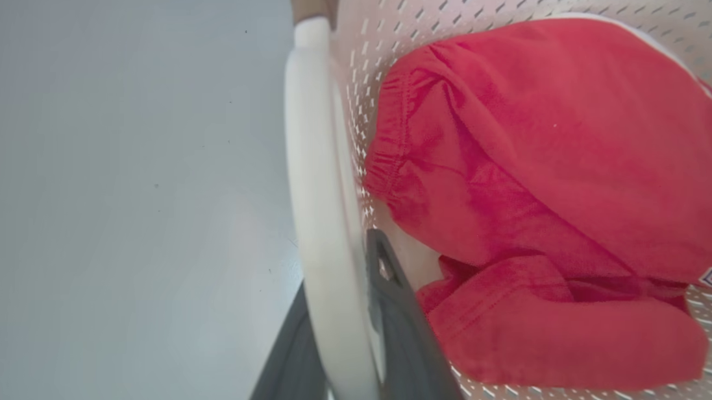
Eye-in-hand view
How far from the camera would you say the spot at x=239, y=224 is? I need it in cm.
around 23.8 centimeters
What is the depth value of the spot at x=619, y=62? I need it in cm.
around 15.6 centimeters
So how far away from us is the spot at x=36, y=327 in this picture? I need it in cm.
around 22.9 centimeters
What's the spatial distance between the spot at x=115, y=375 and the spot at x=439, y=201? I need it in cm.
around 26.9 centimeters
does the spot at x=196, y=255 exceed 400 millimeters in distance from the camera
no
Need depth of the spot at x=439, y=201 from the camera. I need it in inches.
around 6.6 inches
